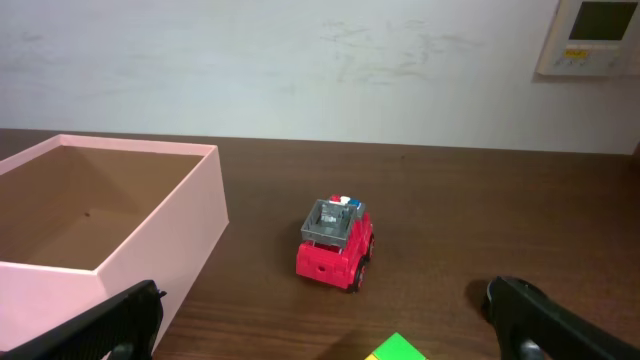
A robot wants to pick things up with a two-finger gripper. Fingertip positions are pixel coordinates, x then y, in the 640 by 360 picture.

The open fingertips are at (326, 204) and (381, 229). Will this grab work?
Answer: Yes

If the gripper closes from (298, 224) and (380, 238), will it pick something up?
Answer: Yes

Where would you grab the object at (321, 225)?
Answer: [[298, 223], [376, 245]]

